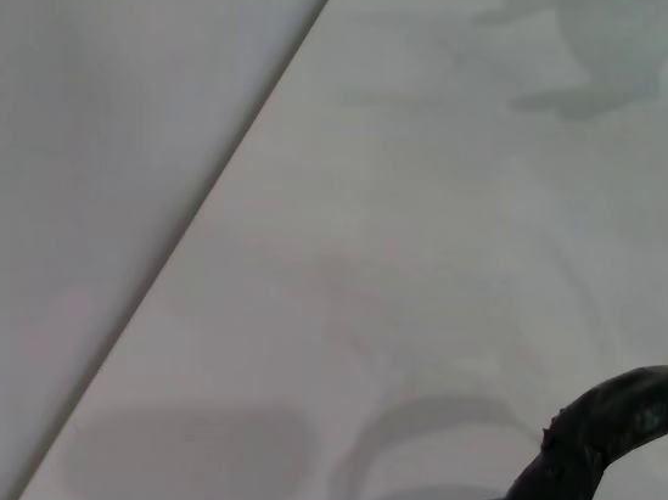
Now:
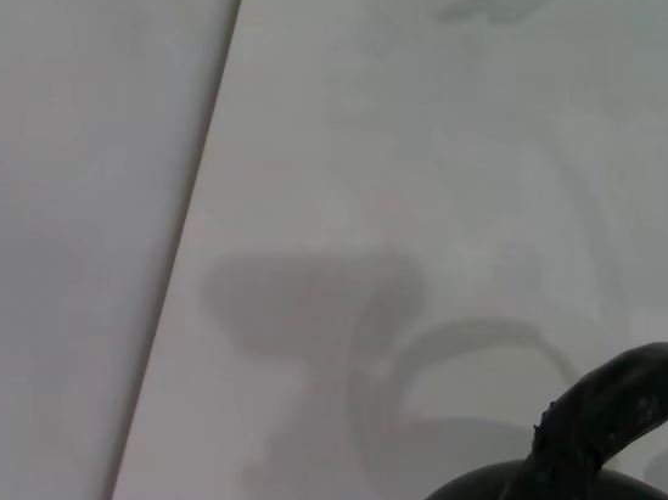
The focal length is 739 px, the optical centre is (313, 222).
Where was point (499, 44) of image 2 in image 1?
[549, 91]
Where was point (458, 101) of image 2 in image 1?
[503, 127]
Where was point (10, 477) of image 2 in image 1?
[2, 315]
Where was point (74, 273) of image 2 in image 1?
[125, 150]
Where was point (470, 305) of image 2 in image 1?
[481, 300]
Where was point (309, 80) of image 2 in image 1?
[369, 81]
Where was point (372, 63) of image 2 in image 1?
[431, 81]
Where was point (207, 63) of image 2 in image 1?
[279, 42]
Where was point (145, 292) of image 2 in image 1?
[165, 218]
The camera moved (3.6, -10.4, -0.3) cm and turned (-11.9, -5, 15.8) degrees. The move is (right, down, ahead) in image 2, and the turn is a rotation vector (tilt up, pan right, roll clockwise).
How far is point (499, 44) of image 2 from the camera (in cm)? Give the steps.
In image 1: (549, 91)
Lens distortion: small
Without the rotation = (549, 91) rotated by (11.9, 5, -15.8) degrees = (569, -158)
Disparity in y = -158 - 44 = -202 px
Pixels from centre = -158 - 222 = -380 px
Depth = (focal length * move down - pixels from centre * move ahead) / disparity = (739 * (-10.4) - (-380) * (-0.3)) / (-202) = (-7685.6 - 114) / (-202) = -7799.6 / (-202) = 38.6 cm
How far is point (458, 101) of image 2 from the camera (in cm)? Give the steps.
In image 1: (503, 127)
Lens distortion: small
Without the rotation = (503, 127) rotated by (11.9, 5, -15.8) degrees = (528, -102)
Disparity in y = -102 - 101 = -203 px
Pixels from centre = -102 - 222 = -324 px
Depth = (focal length * move down - pixels from centre * move ahead) / disparity = (739 * (-10.4) - (-324) * (-0.3)) / (-203) = (-7685.6 - 97.2) / (-203) = -7782.8 / (-203) = 38.3 cm
